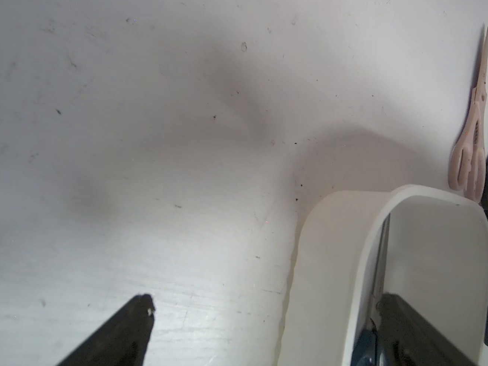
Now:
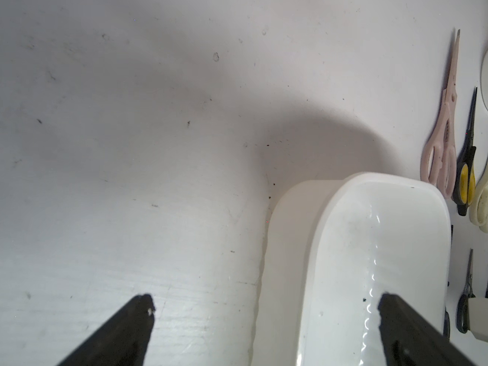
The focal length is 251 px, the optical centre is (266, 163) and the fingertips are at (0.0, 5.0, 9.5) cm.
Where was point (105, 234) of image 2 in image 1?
[125, 236]
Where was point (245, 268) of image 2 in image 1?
[270, 276]
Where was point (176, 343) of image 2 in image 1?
[198, 356]
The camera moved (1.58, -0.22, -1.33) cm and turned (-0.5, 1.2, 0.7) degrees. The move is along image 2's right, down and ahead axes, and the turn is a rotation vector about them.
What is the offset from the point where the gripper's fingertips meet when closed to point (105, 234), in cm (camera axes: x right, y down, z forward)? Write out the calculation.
In image 1: (125, 236)
Lens distortion: small
Corrected for the turn = (125, 236) rotated by (0.5, -1.2, -0.7) degrees = (119, 236)
Disparity in x = 119 − 105 = 14 px
Pixels from centre = 119 − 266 = -147 px
Depth = (focal length × move right − pixels from centre × move ahead) ÷ disparity = (251 × 1.58 − (-147) × (-1.33)) ÷ 14 = (396.58 − 195.51) ÷ 14 = 201.07 ÷ 14 = 14.4 cm
Right of the camera ≈ -9.3 cm
Down from the camera ≈ 3.8 cm
From the fingertips = (right, down, depth) − fingertips = (-9.3, 3.8, 14.4) − (0.0, 5.0, 9.5) = (-9.3, -1.2, 4.9) cm
Would closing now pinch that exact spot? no
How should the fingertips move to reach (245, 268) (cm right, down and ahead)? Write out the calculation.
In image 1: (270, 276)
Lens distortion: small
Corrected for the turn = (270, 276) rotated by (0.5, -1.2, -0.7) degrees = (266, 273)
Disparity in x = 266 − 245 = 21 px
Pixels from centre = 266 − 266 = 0 px
Depth = (focal length × move right − pixels from centre × move ahead) ÷ disparity = (251 × 1.58 − 0 × (-1.33)) ÷ 21 = (396.58 − 0) ÷ 21 = 396.58 ÷ 21 = 18.9 cm
Right of the camera ≈ -1.6 cm
Down from the camera ≈ 7.5 cm
From the fingertips = (right, down, depth) − fingertips = (-1.6, 7.5, 18.9) − (0.0, 5.0, 9.5) = (-1.6, 2.5, 9.4) cm
Would closing now pinch that exact spot? no
